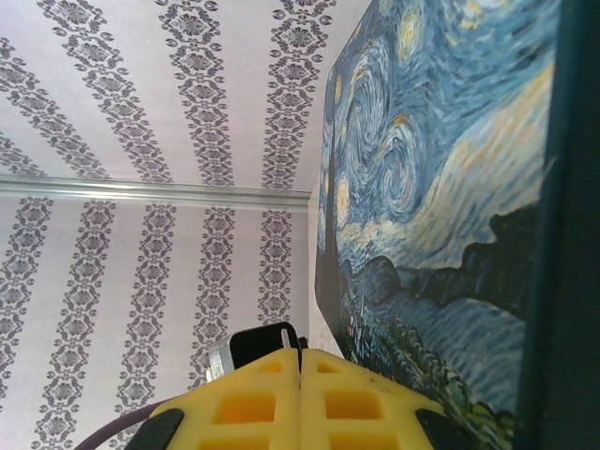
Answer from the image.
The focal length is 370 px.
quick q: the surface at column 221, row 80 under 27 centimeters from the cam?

No.

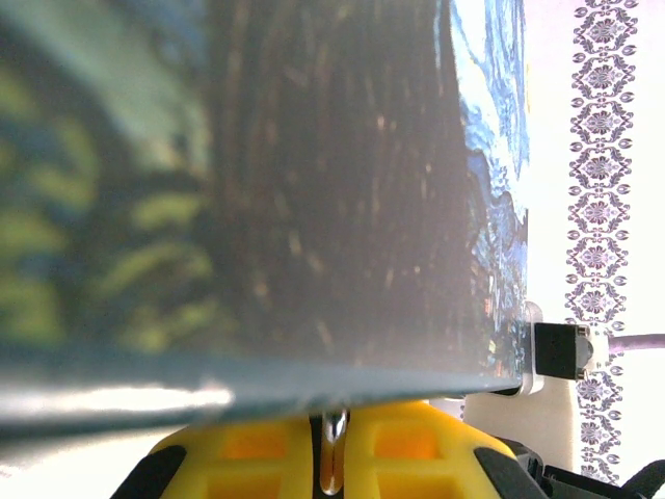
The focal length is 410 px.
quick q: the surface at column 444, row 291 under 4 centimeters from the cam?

No.

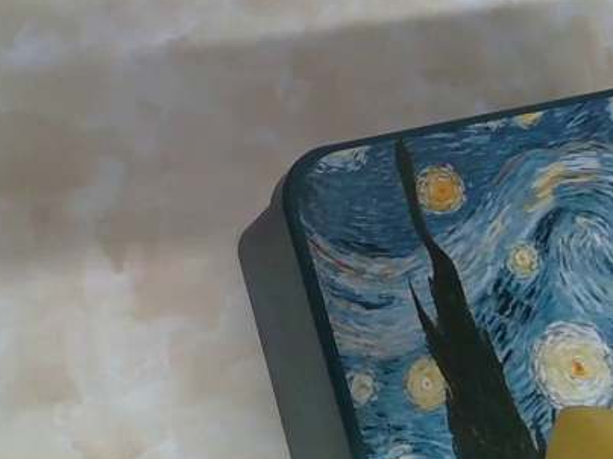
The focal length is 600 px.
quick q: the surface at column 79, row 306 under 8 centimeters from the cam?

No.

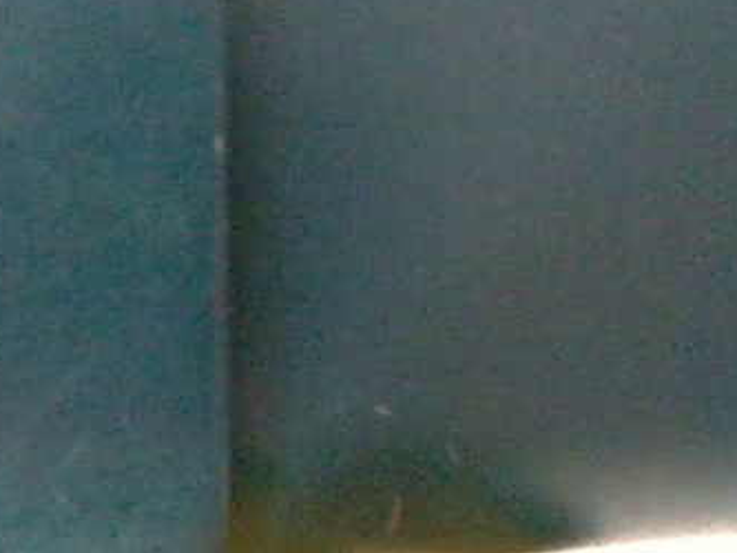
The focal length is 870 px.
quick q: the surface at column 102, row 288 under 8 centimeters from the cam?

Yes.

